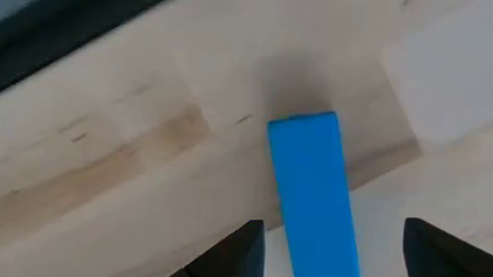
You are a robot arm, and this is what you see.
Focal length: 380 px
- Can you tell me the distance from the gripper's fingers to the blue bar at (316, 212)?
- 2.9 centimeters.
